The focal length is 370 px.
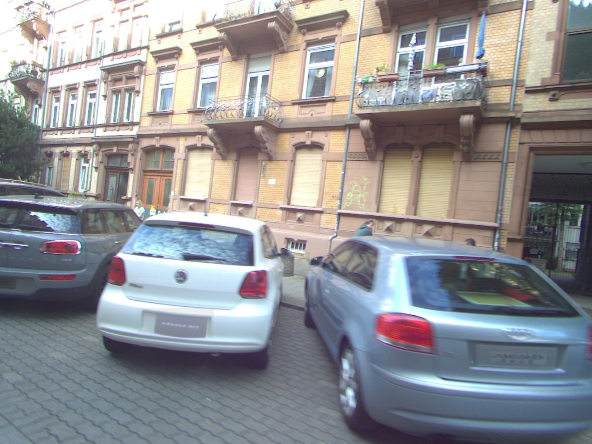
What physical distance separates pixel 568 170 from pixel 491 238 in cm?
410

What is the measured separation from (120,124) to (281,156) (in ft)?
32.9

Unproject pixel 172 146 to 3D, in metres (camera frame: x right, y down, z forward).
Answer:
(-5.65, -3.32, 16.74)

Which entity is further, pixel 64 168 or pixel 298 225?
pixel 64 168

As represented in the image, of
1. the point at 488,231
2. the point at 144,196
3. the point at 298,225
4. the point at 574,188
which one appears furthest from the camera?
the point at 144,196

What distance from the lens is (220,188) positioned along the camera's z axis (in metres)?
15.1

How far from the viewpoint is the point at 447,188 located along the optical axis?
35.1ft

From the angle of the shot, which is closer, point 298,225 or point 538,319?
point 538,319

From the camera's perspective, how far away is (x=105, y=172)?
1961cm

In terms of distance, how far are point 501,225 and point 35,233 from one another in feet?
33.5

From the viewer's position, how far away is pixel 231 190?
14789 millimetres

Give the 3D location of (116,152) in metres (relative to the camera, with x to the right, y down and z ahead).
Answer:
(-9.24, -3.41, 18.79)

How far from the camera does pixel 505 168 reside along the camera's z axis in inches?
387

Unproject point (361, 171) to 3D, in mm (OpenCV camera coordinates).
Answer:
(2113, -1582, 11871)

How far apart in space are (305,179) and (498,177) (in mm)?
6077

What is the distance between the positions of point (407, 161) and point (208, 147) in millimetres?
8557

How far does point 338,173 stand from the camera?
40.8 feet

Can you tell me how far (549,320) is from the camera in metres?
2.27

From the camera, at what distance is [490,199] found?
996cm

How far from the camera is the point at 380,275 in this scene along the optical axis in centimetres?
286

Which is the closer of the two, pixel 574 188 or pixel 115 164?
pixel 574 188

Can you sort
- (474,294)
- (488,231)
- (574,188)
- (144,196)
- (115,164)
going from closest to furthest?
(474,294) → (488,231) → (574,188) → (144,196) → (115,164)

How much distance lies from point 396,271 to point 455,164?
29.3ft
